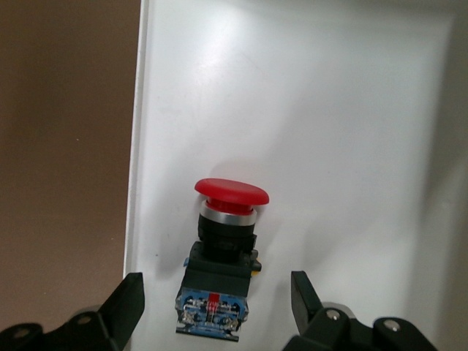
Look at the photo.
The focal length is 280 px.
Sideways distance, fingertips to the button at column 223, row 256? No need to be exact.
Should be 5 mm right.
